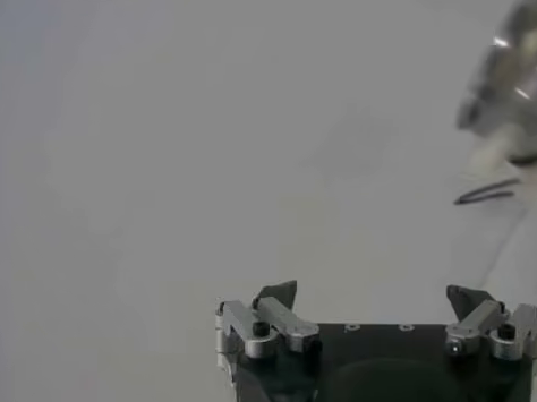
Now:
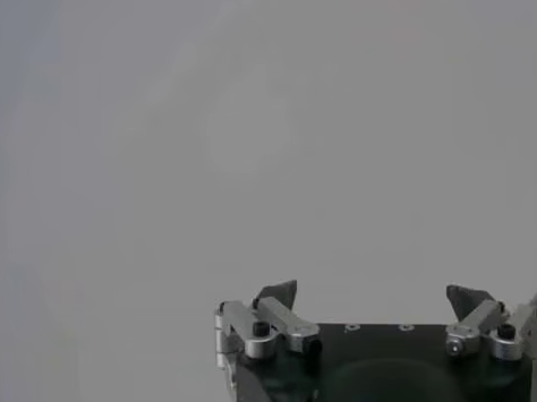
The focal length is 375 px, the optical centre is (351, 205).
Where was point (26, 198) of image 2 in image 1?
[71, 130]
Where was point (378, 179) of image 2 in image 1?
[342, 46]
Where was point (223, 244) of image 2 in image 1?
[235, 126]
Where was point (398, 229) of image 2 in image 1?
[367, 82]
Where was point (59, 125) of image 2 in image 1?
[77, 67]
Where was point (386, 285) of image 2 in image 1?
[370, 127]
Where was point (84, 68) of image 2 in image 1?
[81, 16]
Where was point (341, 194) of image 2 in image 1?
[316, 65]
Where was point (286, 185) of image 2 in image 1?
[270, 69]
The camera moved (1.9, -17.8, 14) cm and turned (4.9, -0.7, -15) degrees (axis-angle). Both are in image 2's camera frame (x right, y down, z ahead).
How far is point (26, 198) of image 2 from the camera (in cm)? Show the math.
Match in image 1: (71, 130)
Lens distortion: small
Corrected for the turn = (71, 130) rotated by (-4.9, 0.7, 15) degrees = (108, 96)
Disparity in y = 96 - 198 = -102 px
Pixels from centre = 96 - 205 = -109 px
Depth = (focal length * move down - pixels from centre * move ahead) / disparity = (375 * (-17.8) - (-109) * 14) / (-102) = (-6675 - (-1526)) / (-102) = -5149 / (-102) = 50.5 cm
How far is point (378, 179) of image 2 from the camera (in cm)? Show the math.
Match in image 1: (342, 46)
Lens distortion: small
Corrected for the turn = (342, 46) rotated by (-4.9, 0.7, 15) degrees = (383, 86)
Disparity in y = 86 - 179 = -93 px
Pixels from centre = 86 - 205 = -119 px
Depth = (focal length * move down - pixels from centre * move ahead) / disparity = (375 * (-17.8) - (-119) * 14) / (-93) = (-6675 - (-1666)) / (-93) = -5009 / (-93) = 53.9 cm
